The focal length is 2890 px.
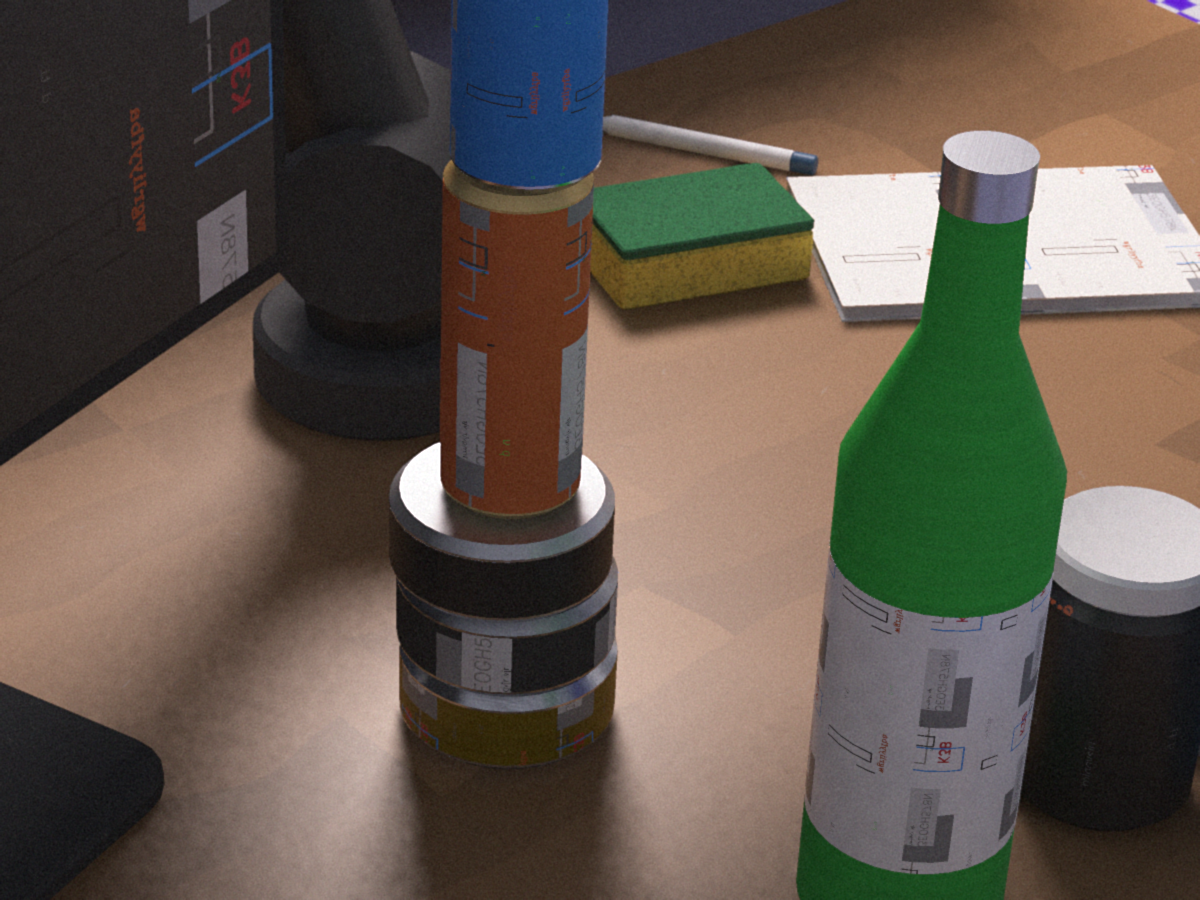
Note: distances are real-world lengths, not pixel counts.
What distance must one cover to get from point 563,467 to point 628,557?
180mm

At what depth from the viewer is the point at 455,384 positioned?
3.423 feet

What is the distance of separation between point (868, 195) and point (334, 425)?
35.3 cm

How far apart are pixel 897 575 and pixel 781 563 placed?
29.0 cm

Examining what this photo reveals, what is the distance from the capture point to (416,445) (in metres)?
1.303

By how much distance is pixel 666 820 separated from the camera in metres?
1.090

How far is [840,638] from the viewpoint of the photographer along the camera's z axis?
3.211 feet

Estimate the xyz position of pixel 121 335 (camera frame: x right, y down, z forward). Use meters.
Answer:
(-0.184, -0.044, 1.112)

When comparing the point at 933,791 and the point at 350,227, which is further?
the point at 350,227

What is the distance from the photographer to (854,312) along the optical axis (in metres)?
1.412

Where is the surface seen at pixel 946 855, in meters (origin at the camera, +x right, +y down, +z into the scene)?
(0.120, 0.141, 1.005)

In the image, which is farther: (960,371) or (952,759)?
(952,759)

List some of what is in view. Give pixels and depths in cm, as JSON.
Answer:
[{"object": "pen", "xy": [711, 144], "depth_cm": 155.1}]

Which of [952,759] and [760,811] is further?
[760,811]

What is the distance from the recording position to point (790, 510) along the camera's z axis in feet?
4.169

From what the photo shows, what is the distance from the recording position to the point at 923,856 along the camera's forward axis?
100.4 centimetres

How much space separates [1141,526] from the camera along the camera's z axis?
106.1 centimetres

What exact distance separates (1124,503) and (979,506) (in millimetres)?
162
